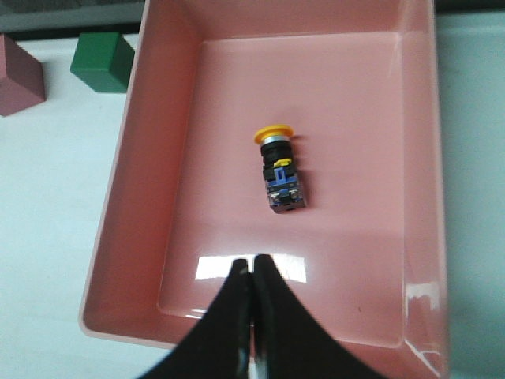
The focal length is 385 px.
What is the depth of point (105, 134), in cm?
40.8
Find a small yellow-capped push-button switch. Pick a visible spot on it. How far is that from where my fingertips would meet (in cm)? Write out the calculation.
Where the fingertips would meet: pixel (258, 285), depth ≈ 11.7 cm
Small yellow-capped push-button switch: pixel (279, 172), depth ≈ 31.7 cm
Forward = object depth - fingertip depth = 31.7 - 11.7 = 20.0 cm
Right of the fingertips ≈ 1.9 cm
Down from the fingertips ≈ -3.9 cm
Distance = sqrt(forward^2 + right^2 + down^2) = sqrt(20.0^2 + 1.9^2 + (-3.9)^2) = 20.5 cm
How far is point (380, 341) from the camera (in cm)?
29.5
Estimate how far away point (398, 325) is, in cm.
29.6
